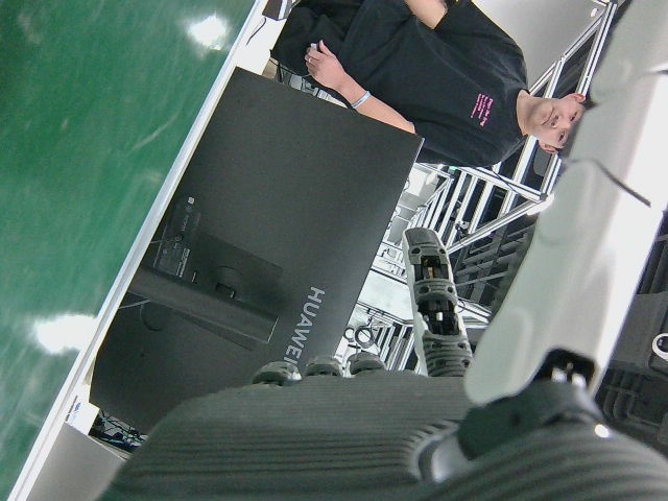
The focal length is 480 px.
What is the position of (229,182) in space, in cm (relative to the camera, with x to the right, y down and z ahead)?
(-13.5, -9.1, 61.3)

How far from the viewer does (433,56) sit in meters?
1.559

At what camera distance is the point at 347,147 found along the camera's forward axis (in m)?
0.578

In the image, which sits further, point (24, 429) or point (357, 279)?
point (357, 279)

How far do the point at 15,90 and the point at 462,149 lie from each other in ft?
5.446

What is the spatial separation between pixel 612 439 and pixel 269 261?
564mm

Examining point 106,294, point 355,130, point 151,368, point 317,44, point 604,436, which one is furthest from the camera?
point 317,44

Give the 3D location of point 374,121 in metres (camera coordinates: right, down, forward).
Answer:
(0.046, -0.156, 0.570)

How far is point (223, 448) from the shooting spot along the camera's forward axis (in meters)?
0.081

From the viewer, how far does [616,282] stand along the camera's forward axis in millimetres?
73

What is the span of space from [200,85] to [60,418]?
0.602 feet

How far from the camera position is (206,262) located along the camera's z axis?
633 millimetres

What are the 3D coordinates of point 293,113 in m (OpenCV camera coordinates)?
(-0.050, -0.171, 0.587)

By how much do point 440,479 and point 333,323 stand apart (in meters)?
0.541

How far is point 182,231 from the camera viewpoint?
24.95 inches

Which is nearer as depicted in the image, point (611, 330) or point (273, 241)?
point (611, 330)

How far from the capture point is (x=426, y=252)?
20.9 cm

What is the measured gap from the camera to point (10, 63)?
0.129 m

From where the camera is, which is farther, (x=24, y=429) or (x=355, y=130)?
(x=355, y=130)

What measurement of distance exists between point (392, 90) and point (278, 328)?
1.190m

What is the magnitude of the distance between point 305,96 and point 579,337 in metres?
0.554

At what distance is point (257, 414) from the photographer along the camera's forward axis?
3.47 inches

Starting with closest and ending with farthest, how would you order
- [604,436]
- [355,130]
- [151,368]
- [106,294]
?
1. [604,436]
2. [106,294]
3. [355,130]
4. [151,368]
